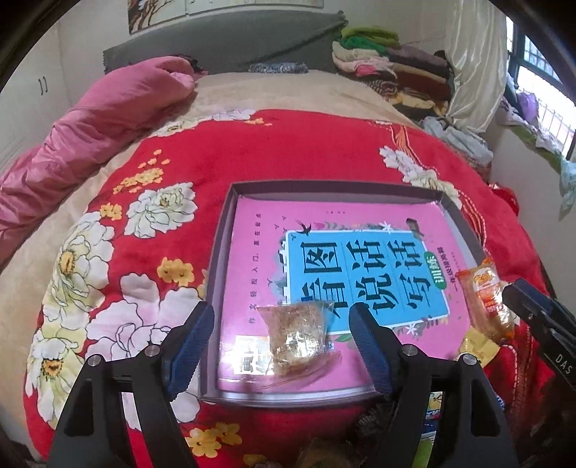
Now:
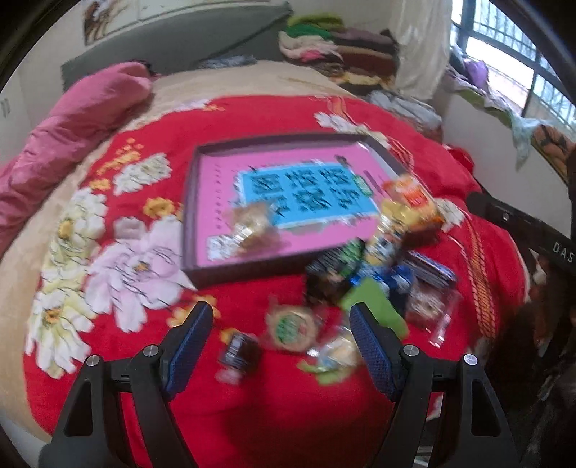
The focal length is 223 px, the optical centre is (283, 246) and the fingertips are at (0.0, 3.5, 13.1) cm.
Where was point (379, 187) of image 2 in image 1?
[454, 275]
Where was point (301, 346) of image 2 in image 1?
out of view
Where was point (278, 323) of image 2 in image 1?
[310, 466]
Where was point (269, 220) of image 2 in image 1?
[320, 328]
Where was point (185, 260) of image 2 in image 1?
[205, 383]
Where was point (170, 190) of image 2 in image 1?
[191, 245]
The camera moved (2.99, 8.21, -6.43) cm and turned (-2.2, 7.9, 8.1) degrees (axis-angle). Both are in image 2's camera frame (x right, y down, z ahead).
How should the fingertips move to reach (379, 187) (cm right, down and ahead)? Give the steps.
In image 1: (454, 275)
Lens distortion: too large to triangulate
Estimated depth: about 29.5 cm
Right of the camera: about 14.0 cm
Down from the camera: about -8.7 cm
From the fingertips = (right, down, depth) - fingertips = (14.0, -8.7, 29.5) - (0.0, 3.5, 13.1) = (14.0, -12.2, 16.4) cm
If I closed now, would that point be between the fingertips? no
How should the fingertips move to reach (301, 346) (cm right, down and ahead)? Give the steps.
In image 1: out of view, so can't triangulate
Estimated depth: about 16.2 cm
Right of the camera: about 1.4 cm
Down from the camera: about 7.8 cm
From the fingertips = (right, down, depth) - fingertips = (1.4, 7.8, 16.2) - (0.0, 3.5, 13.1) = (1.4, 4.3, 3.1) cm
If I closed now, would that point be between the fingertips? no
